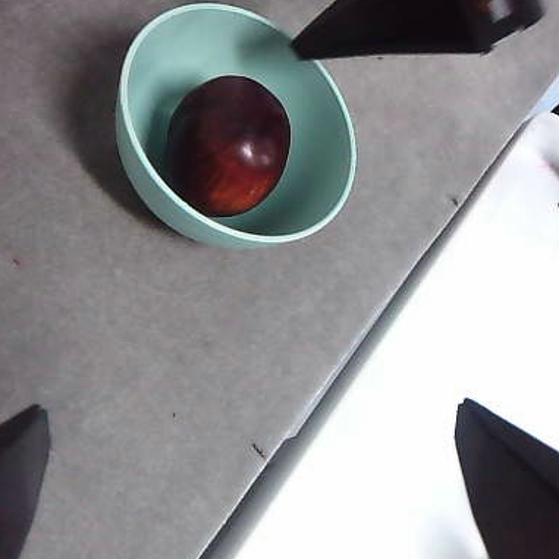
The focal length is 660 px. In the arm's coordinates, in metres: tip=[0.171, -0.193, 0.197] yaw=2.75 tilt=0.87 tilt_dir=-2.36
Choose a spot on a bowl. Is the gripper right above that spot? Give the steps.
Bowl: pixel (195, 43)
Where the gripper would land: (72, 500)
Offset right in the image: about 0.030 m
Offset up in the image: about 0.214 m
Image right, in the arm's axes = (cos(yaw), sin(yaw)) = (cos(2.75), sin(2.75)) = (-0.924, 0.382)
Image up, in the arm's axes = (-sin(yaw), cos(yaw)) = (-0.382, -0.924)
Move = offset right * image right + offset up * image up = 0.030 * (-0.924, 0.382) + 0.214 * (-0.382, -0.924) = (-0.109, -0.186) m
Goal = tip + move = (0.171, -0.193) + (-0.109, -0.186) = (0.062, -0.379) m
Length of the move = sqrt((-0.109)^2 + (-0.186)^2) = 0.216 m
Lined up (within 0.02 m)? 0.216 >= 0.02, so no
